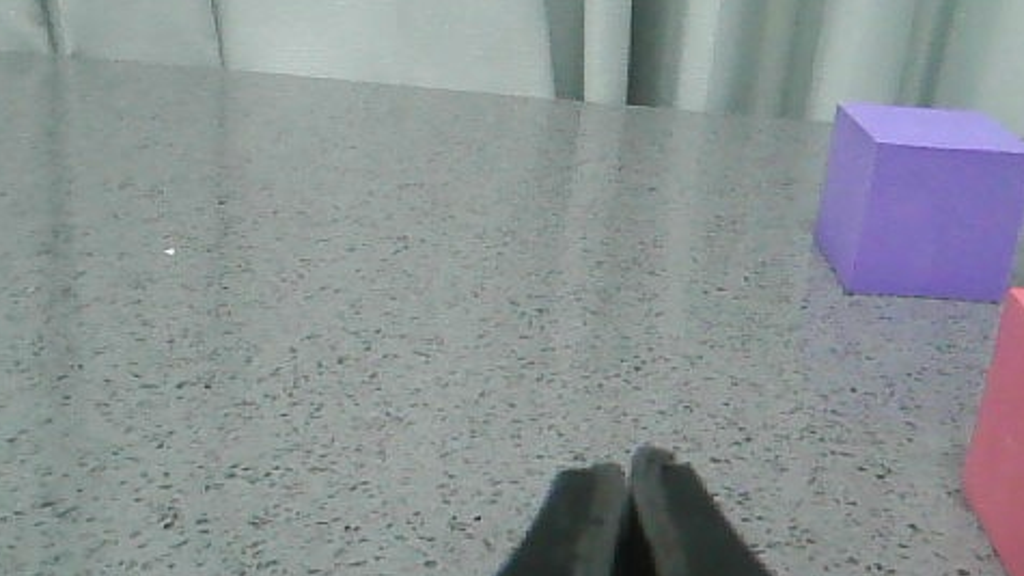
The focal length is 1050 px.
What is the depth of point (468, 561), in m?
0.24
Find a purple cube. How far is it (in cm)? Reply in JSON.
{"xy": [925, 193], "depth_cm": 38.7}
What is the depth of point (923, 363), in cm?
35.4
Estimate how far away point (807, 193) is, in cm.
51.3
